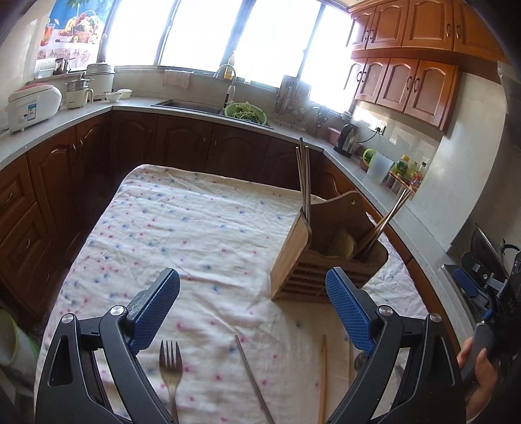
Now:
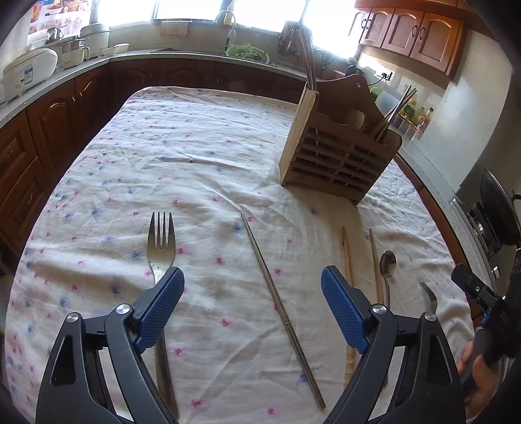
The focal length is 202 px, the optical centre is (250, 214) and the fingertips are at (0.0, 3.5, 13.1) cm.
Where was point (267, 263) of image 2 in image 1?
[255, 377]
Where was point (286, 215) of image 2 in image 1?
[273, 332]
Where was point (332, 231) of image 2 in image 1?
[313, 341]
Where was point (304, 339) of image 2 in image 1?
out of view
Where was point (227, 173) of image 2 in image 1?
[223, 292]
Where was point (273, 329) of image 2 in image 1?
[259, 422]
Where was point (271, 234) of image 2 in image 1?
[259, 352]
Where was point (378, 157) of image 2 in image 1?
[364, 274]
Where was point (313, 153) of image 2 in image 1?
[302, 279]
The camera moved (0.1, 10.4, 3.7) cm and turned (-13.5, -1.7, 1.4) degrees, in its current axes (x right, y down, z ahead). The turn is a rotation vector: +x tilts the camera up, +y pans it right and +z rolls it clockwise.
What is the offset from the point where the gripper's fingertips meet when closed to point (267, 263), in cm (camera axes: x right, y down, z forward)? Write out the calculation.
Match in image 1: (255, 377)
Lens distortion: too large to triangulate
Depth ≈ 19.6 cm
Right of the camera ≈ 1.6 cm
Down from the camera ≈ 4.9 cm
Offset = (right, down, depth) − fingertips = (1.6, 4.9, 19.6) − (0.0, 3.5, 13.1) = (1.6, 1.4, 6.5) cm
Is that point where the fingertips would close? no
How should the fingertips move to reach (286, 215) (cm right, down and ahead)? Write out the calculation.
Match in image 1: (273, 332)
Lens distortion: too large to triangulate
Depth ≈ 24.6 cm
Right of the camera = (x − centre x) × depth / focal length = (286 − 250) × 24.6 / 202 = 4.4 cm
Down from the camera = (y − centre y) × depth / focal length = (215 − 214) × 24.6 / 202 = 0.1 cm
Offset = (right, down, depth) − fingertips = (4.4, 0.1, 24.6) − (0.0, 3.5, 13.1) = (4.4, -3.4, 11.5) cm
Is that point where the fingertips would close? no
